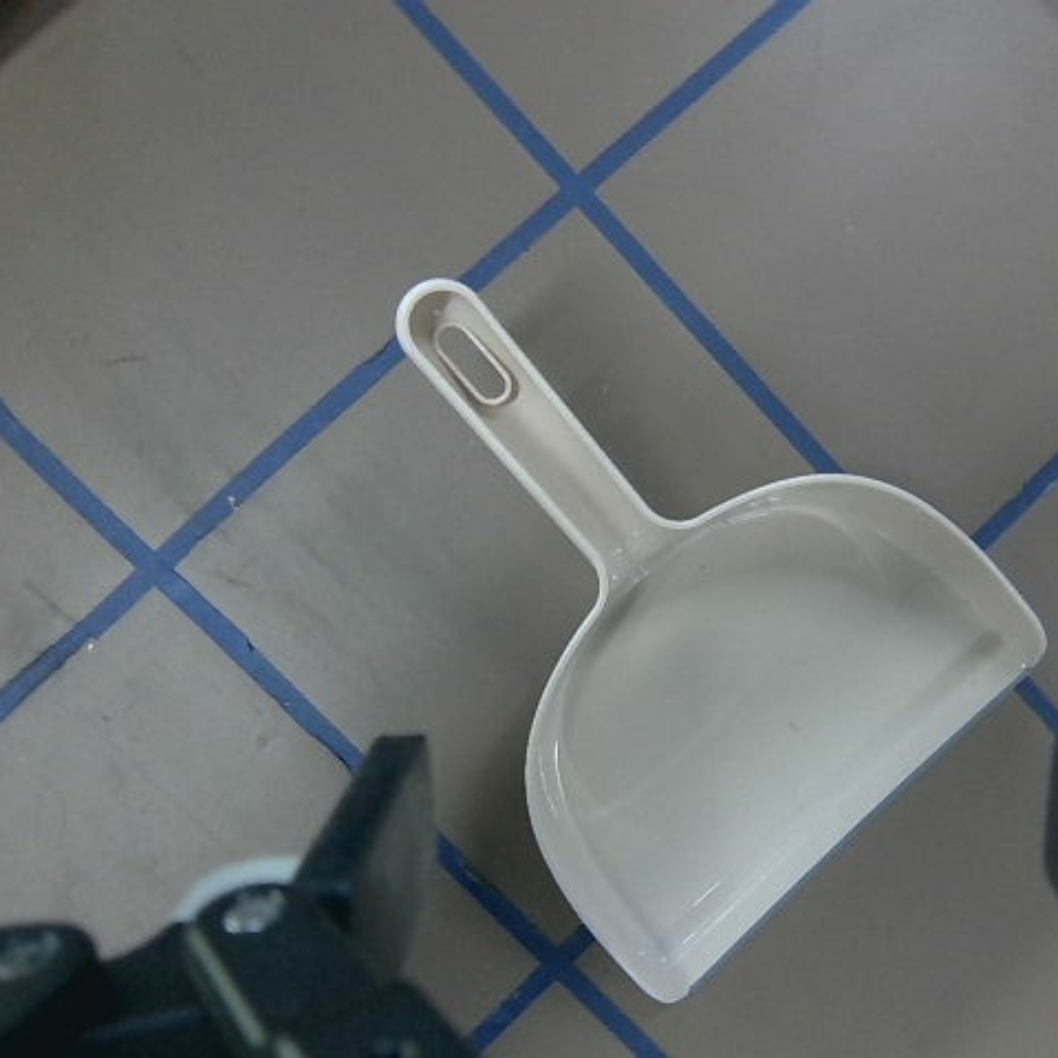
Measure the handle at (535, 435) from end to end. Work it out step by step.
Real size ≈ 15.1 cm
Endpoints: (411, 289), (641, 559)
Size in the image = √((641 - 411)² + (559 - 289)²) = 355 px
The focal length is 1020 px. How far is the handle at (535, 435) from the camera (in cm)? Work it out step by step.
Distance from the camera = focal length · real size / size in the image = 1020 · 15.1 / 355 = 43.4 cm
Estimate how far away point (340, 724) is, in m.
0.42
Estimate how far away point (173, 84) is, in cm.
42.8
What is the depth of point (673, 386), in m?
0.45
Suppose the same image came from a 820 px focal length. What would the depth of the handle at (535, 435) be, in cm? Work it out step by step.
Distance from the camera = focal length · real size / size in the image = 820 · 15.1 / 355 = 34.9 cm
